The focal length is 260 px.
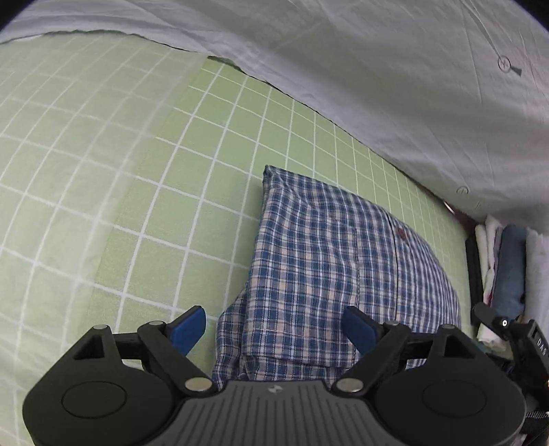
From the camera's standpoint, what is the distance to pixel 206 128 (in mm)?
192

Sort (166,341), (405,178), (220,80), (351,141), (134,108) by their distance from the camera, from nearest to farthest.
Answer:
(166,341), (134,108), (220,80), (351,141), (405,178)

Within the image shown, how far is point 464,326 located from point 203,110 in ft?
1.721

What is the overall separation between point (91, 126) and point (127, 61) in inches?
3.70

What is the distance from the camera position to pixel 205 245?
16.4 cm

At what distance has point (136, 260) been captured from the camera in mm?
136

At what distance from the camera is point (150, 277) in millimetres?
139

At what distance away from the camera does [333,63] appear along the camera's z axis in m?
0.268

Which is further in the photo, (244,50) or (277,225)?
(244,50)

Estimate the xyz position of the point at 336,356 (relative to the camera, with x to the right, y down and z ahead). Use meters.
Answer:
(0.038, 0.066, 0.147)

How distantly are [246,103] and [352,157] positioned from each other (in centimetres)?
14.7

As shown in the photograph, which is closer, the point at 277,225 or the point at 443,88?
the point at 277,225

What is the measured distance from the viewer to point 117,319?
12.1 cm

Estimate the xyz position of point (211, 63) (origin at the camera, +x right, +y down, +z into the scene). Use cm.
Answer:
(-7.0, -20.5, 22.0)

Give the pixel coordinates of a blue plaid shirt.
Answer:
(329, 260)

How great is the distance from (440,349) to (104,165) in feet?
0.679

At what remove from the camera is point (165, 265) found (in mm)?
146

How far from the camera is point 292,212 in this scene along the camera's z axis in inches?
7.08

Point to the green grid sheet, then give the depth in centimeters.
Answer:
(137,178), 15.0 centimeters
